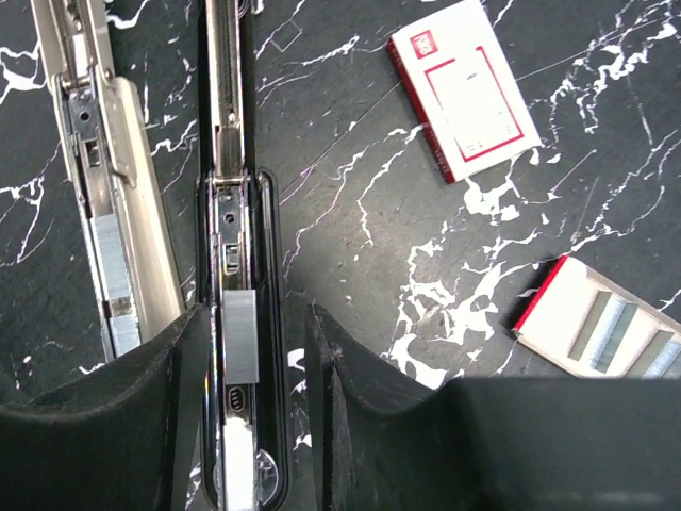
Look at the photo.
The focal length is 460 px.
Query: camera to the red label at pixel 422,42 distance pls
Result: 0.193 metres.
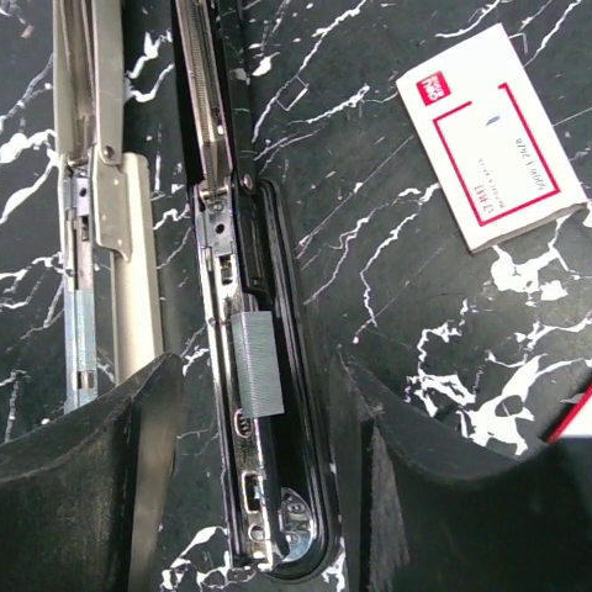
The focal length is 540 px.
Query: camera to the red label at pixel 434,89 distance pls
Result: 0.187 metres.
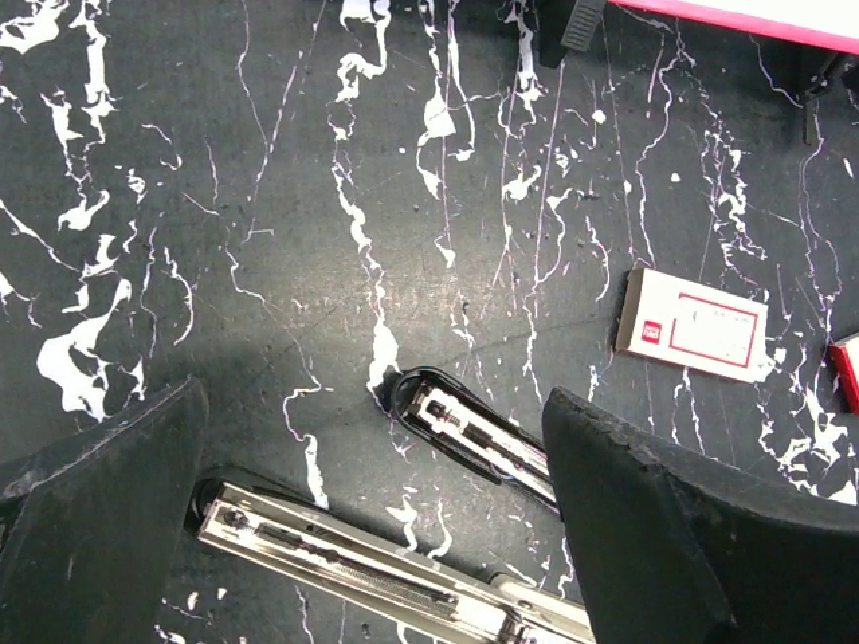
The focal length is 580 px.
Query: camera to the red label at pixel 651,329 distance pls
Result: 0.264 metres.
